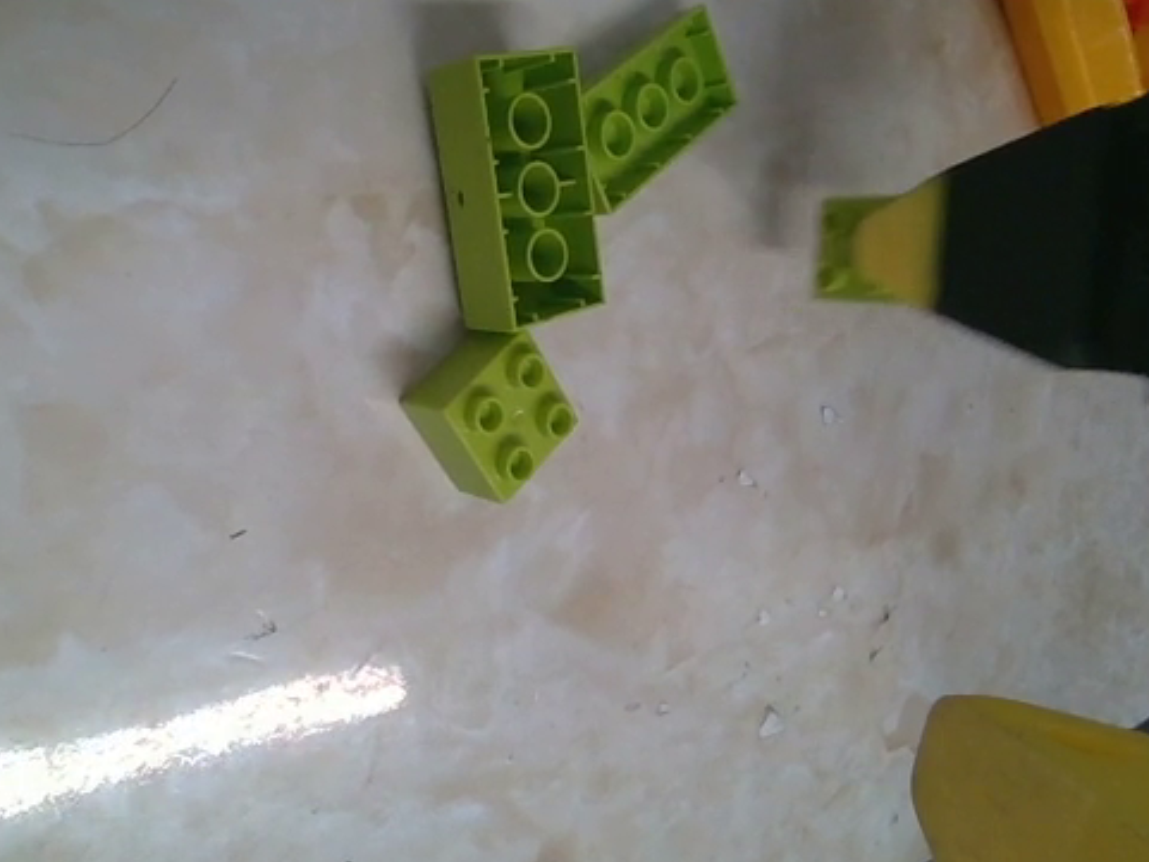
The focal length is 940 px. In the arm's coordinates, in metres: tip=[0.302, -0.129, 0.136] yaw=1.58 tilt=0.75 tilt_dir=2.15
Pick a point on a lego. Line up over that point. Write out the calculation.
Lego: pixel (488, 409)
Where the gripper would land: (78, 519)
Error right in the image ≈ 0.091 m
Error up in the image ≈ 0.019 m
Image right, in the arm's axes = (cos(yaw), sin(yaw)) = (cos(1.58), sin(1.58)) = (-0.009, 1.000)
Image up, in the arm's axes = (-sin(yaw), cos(yaw)) = (-1.000, -0.009)
Move = error right * image right + error up * image up = 0.091 * (-0.009, 1.000) + 0.019 * (-1.000, -0.009) = (-0.020, 0.091) m
New position = tip + move = (0.302, -0.129) + (-0.020, 0.091) = (0.282, -0.038) m
Distance to move = sqrt((-0.020)^2 + 0.091^2) = 0.093 m
Lined up before the move (within 0.02 m)? 0.093 >= 0.02, so no
